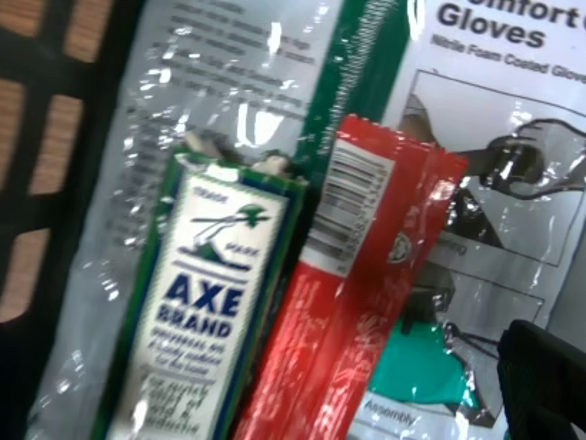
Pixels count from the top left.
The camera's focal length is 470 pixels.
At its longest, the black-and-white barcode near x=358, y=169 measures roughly three centimetres.
